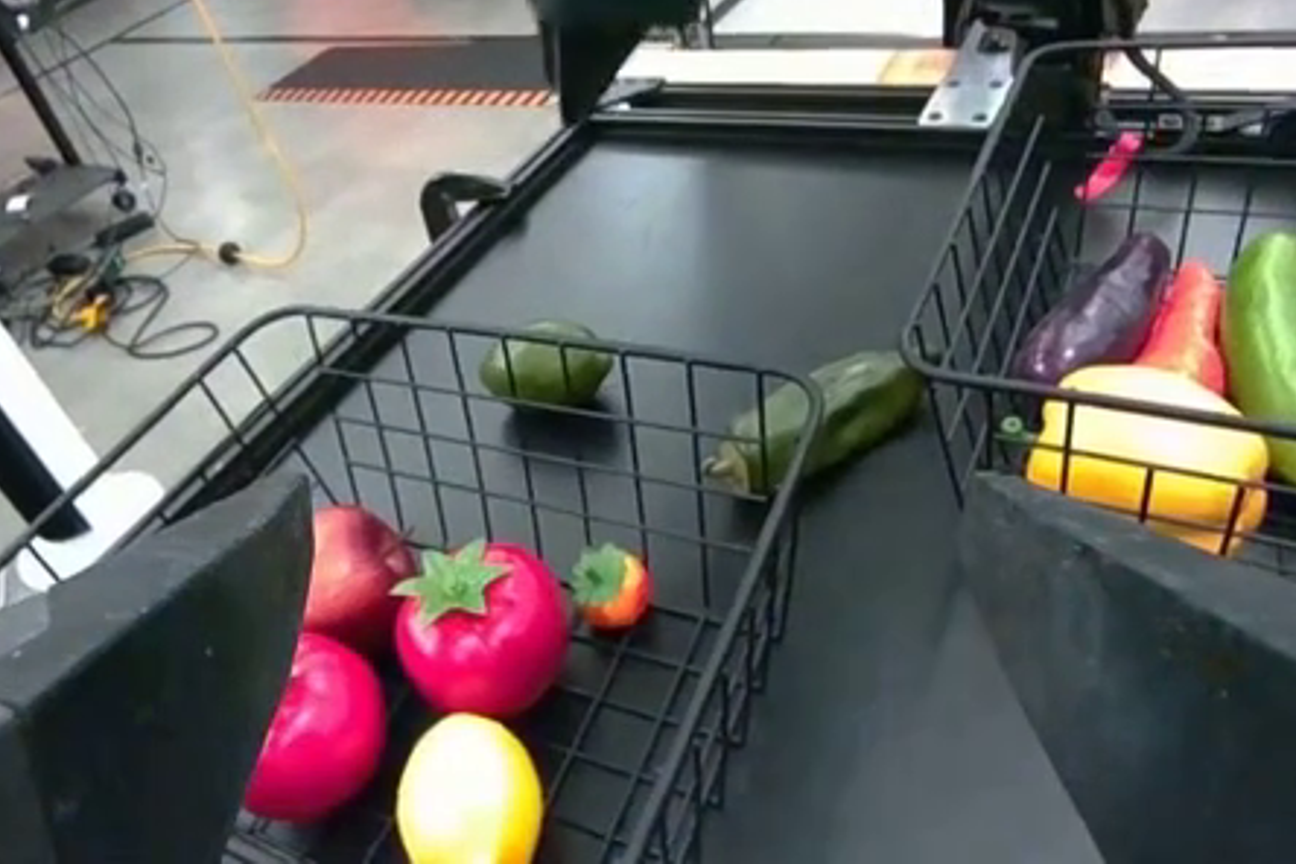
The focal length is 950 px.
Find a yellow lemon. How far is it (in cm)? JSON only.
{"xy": [468, 810], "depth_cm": 32.2}
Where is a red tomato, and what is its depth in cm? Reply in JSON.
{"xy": [325, 742], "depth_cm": 35.1}
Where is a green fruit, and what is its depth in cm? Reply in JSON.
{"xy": [1291, 386], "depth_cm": 38.6}
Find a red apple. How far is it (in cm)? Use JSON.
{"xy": [363, 558], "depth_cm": 41.2}
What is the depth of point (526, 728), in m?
0.392
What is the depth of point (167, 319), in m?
2.596
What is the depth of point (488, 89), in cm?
334.9
